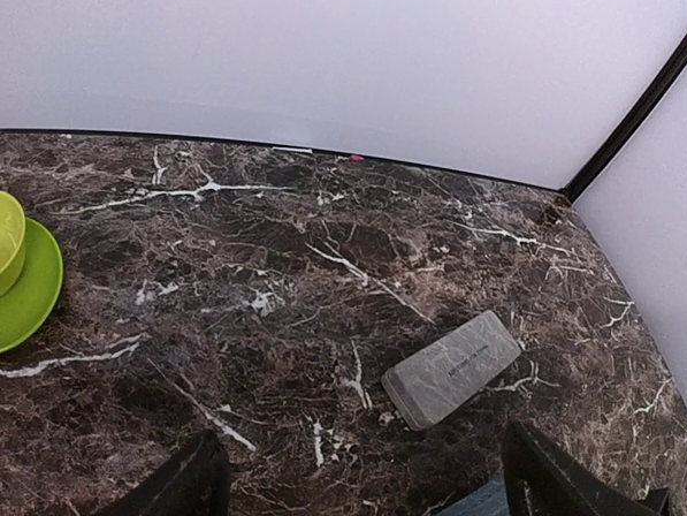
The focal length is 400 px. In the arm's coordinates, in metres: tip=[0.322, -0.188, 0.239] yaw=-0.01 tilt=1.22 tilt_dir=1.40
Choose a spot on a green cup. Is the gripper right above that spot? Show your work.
Green cup: pixel (16, 248)
Going straight down, the gripper lands at: (250, 508)
Gap right in the image ≈ -0.236 m
Gap up in the image ≈ 0.140 m
Image right, in the arm's axes = (cos(yaw), sin(yaw)) = (cos(-0.01), sin(-0.01)) = (1.000, -0.010)
Image up, in the arm's axes = (-sin(yaw), cos(yaw)) = (0.010, 1.000)
Move = gap right * image right + gap up * image up = -0.236 * (1.000, -0.010) + 0.140 * (0.010, 1.000) = (-0.235, 0.142) m
New position = tip + move = (0.322, -0.188) + (-0.235, 0.142) = (0.087, -0.046) m
Distance to move = sqrt((-0.235)^2 + 0.142^2) = 0.275 m
Lined up (within 0.02 m)? 0.275 >= 0.02, so no
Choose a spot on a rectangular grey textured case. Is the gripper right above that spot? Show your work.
Rectangular grey textured case: pixel (441, 377)
Going straight down, the gripper lands at: (250, 508)
Gap right in the image ≈ 0.157 m
Gap up in the image ≈ 0.126 m
Image right, in the arm's axes = (cos(yaw), sin(yaw)) = (cos(-0.01), sin(-0.01)) = (1.000, -0.010)
Image up, in the arm's axes = (-sin(yaw), cos(yaw)) = (0.010, 1.000)
Move = gap right * image right + gap up * image up = 0.157 * (1.000, -0.010) + 0.126 * (0.010, 1.000) = (0.158, 0.124) m
New position = tip + move = (0.322, -0.188) + (0.158, 0.124) = (0.480, -0.064) m
Distance to move = sqrt(0.158^2 + 0.124^2) = 0.201 m
Lined up (within 0.02 m)? 0.201 >= 0.02, so no
